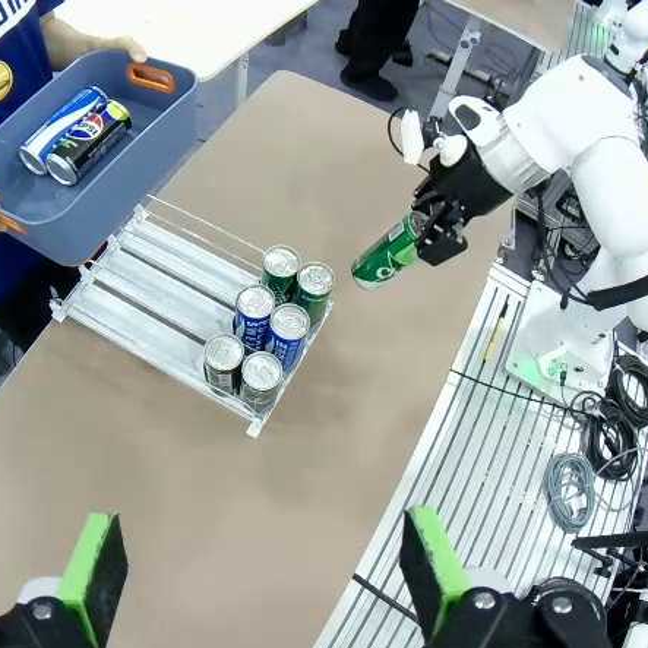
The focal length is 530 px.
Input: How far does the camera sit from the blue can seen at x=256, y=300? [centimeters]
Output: 68.0 cm from the camera.
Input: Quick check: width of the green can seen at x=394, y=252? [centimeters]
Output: 4.9 cm
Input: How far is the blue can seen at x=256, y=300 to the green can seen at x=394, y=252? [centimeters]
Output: Roughly 18.8 cm in a straight line.
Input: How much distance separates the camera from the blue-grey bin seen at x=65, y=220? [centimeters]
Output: Its depth is about 51.8 cm.
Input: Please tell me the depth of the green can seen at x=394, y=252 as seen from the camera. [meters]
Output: 0.651 m.
